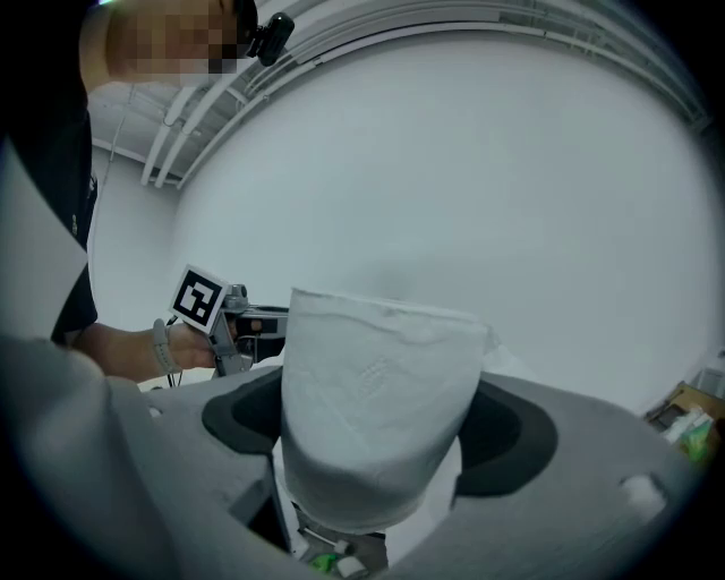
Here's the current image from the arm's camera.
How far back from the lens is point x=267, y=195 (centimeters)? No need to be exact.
Depth: 60 cm.
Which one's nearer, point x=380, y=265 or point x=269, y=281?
point x=380, y=265
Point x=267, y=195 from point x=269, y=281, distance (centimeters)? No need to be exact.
I get 37 cm.
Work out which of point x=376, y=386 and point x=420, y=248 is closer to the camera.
Point x=376, y=386, I think.
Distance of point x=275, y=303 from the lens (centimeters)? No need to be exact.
Depth: 53 cm.
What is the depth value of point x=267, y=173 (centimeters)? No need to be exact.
That's 62 cm.
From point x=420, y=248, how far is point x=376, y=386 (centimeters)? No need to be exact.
I'd say 37 cm.
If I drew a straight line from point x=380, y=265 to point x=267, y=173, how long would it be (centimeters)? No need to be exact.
~68 cm
